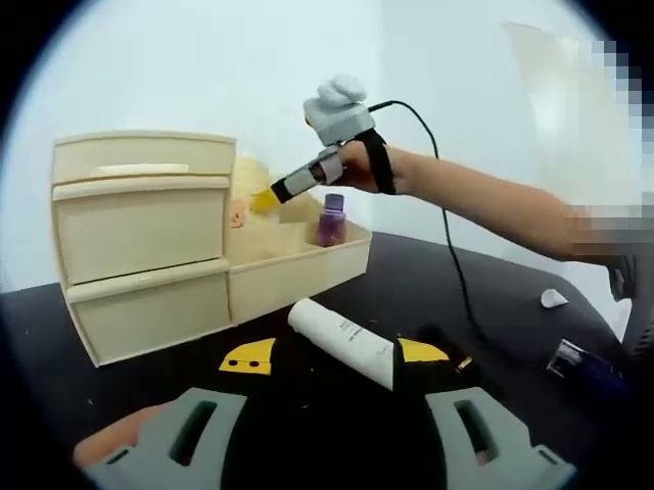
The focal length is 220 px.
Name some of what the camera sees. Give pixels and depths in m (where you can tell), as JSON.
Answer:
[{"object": "black worktop", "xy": [491, 307], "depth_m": 0.214}, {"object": "purple cosmetic bottle", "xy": [333, 222], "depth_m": 0.288}, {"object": "small white scrap", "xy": [553, 299]}, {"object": "yellow patterned pouch", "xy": [246, 194], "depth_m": 0.270}, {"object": "white cosmetic tube", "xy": [342, 339], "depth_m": 0.136}, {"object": "dark bottle", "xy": [582, 365]}]

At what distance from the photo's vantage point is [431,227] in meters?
0.614

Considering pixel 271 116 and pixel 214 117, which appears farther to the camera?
pixel 271 116

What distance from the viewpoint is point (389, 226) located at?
703 mm

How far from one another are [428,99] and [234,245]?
70.1 cm

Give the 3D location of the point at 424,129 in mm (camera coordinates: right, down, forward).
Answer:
(297, -367, 563)

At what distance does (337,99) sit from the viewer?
0.188 meters

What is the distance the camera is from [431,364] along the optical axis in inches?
2.87

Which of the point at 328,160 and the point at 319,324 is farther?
the point at 328,160

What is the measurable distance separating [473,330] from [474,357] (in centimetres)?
4.8

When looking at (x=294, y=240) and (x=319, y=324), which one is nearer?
(x=319, y=324)

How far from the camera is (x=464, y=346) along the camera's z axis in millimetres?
148

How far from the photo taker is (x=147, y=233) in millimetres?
95

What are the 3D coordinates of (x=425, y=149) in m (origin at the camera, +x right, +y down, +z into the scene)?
(0.296, -0.298, 0.577)

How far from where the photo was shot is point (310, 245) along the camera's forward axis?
0.289 meters

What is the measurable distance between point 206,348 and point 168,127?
31.0 centimetres

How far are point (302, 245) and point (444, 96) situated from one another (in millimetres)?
646

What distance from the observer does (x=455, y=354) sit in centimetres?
13.9
